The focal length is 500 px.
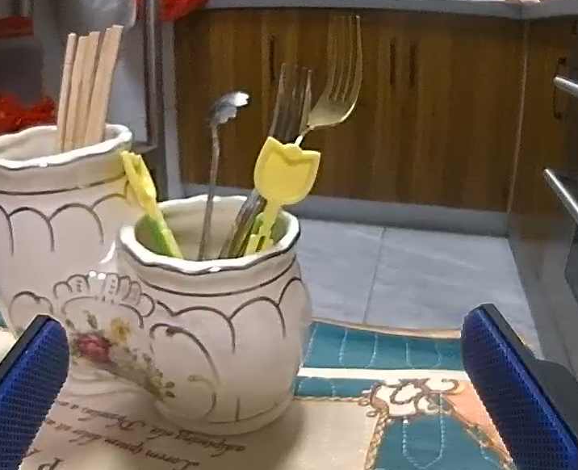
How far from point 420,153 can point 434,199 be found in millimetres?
169

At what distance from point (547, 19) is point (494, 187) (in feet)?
2.006

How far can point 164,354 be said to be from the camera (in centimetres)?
19.8

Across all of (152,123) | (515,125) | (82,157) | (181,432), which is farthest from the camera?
(515,125)

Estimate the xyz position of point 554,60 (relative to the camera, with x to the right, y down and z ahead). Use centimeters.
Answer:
(66.4, -41.3, 105.2)

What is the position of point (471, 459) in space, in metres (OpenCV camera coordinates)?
(0.086, 0.107, 0.206)

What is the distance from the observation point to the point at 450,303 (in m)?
1.269

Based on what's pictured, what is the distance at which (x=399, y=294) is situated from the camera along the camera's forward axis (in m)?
1.318

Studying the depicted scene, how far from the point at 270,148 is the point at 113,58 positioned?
12.9cm

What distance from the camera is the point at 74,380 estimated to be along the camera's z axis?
0.237 meters

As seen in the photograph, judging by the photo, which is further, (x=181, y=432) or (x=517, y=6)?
(x=517, y=6)

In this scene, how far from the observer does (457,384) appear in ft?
0.824

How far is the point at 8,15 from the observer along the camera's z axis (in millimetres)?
864

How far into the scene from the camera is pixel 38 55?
801mm

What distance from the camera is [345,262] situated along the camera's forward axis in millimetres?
1486

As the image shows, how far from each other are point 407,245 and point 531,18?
80.2 centimetres

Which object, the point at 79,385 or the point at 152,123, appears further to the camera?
the point at 152,123

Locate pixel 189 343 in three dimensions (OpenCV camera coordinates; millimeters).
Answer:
(-39, 44, 193)

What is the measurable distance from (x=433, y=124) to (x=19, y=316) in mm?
1489

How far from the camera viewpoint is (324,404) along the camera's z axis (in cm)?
25.0

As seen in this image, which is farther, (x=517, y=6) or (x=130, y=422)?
(x=517, y=6)

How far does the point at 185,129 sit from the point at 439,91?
904 millimetres

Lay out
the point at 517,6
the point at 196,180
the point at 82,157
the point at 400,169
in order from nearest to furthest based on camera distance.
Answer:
the point at 82,157 < the point at 517,6 < the point at 400,169 < the point at 196,180
